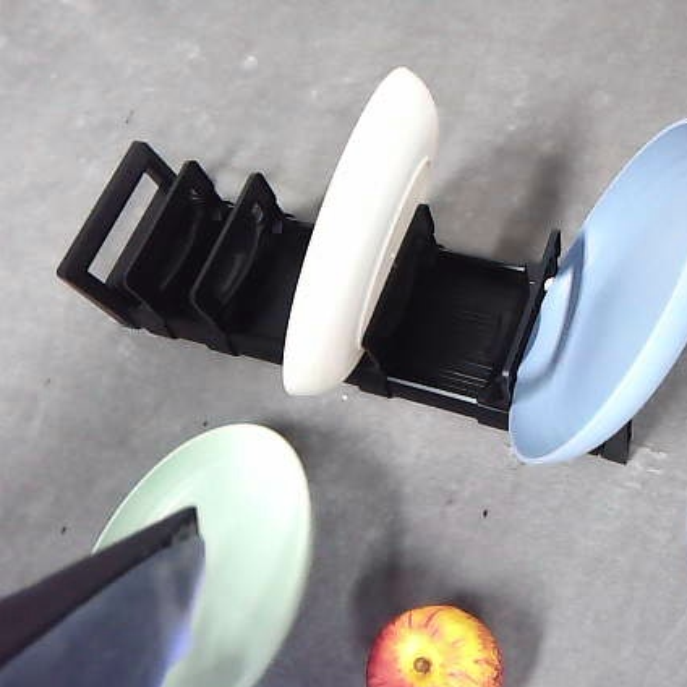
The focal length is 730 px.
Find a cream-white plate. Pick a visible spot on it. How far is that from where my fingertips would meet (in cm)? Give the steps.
Where the fingertips would meet: at (451, 527), depth ≈ 13.4 cm
Cream-white plate: at (362, 227), depth ≈ 32.8 cm
Forward = object depth - fingertip depth = 32.8 - 13.4 = 19.4 cm
Right of the fingertips ≈ -4.0 cm
Down from the fingertips ≈ -9.7 cm
Straight-line distance = √(forward² + right² + down²) = √(19.4² + (-4.0)² + (-9.7)²) = 22.1 cm
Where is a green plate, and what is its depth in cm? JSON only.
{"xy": [221, 559], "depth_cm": 48.0}
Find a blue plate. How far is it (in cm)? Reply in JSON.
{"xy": [626, 292], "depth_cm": 41.0}
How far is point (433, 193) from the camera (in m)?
0.566
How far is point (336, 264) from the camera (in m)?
0.333
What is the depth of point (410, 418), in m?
0.497
